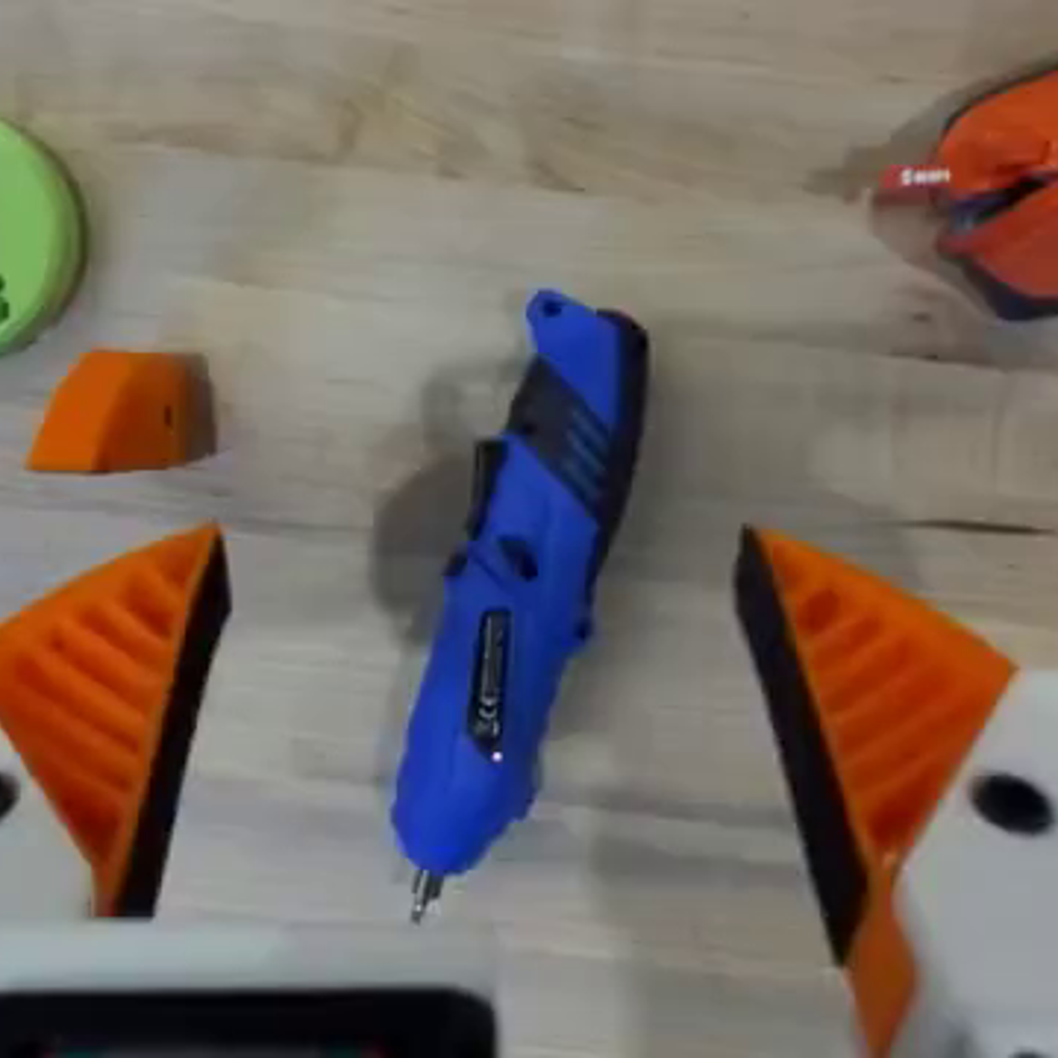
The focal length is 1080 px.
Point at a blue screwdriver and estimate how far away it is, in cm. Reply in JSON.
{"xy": [556, 468], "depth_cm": 35.6}
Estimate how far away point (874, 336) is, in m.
0.387
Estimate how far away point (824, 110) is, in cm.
38.0
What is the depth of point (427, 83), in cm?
38.3
